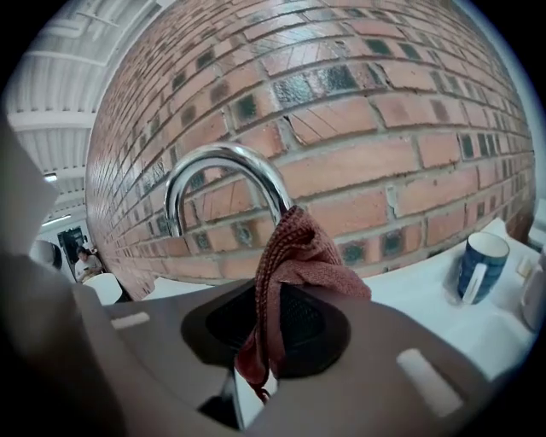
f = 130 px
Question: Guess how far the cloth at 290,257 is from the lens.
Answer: about 9.4 cm

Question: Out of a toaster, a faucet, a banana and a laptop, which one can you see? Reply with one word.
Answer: Faucet

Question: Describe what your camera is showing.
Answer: Your gripper is holding a reddish cloth in front of a curved metal faucet, with a brick wall behind and a blue and white mug on a white surface to the right.

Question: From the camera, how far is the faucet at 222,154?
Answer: about 9.5 cm

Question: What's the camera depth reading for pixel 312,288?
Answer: about 8.1 cm

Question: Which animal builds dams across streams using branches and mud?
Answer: The beaver

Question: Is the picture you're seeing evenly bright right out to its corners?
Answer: No, the corners fade to black around the curved wide-angle view.

